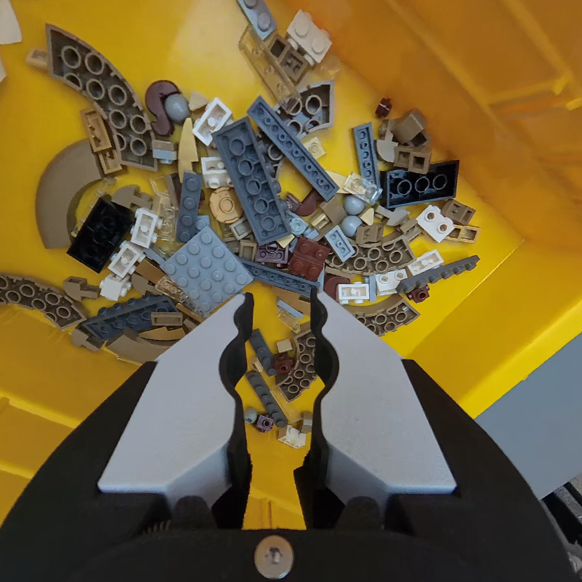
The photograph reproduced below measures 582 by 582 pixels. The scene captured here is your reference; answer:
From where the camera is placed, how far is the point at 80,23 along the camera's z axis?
0.13 meters

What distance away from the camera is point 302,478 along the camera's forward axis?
0.11 m

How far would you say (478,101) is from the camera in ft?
0.37

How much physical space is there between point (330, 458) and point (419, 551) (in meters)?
0.02

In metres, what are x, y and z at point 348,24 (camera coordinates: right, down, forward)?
(0.019, -0.089, 0.124)

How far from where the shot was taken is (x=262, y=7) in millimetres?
135

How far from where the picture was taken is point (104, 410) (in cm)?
7.6

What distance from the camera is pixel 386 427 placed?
7.2 centimetres

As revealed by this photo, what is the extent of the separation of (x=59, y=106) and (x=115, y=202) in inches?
1.58

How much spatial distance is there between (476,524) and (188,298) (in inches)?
5.88

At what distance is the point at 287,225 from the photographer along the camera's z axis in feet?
0.49

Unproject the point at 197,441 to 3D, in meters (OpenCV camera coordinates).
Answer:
(-0.020, 0.033, 0.068)

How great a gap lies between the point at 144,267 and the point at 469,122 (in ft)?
0.48

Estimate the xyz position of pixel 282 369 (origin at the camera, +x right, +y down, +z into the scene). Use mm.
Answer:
(-6, 47, 190)

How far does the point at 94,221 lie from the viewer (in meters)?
0.15

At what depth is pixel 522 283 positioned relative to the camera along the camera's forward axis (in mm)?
170

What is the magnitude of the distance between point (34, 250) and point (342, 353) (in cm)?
15.8

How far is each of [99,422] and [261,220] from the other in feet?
0.34
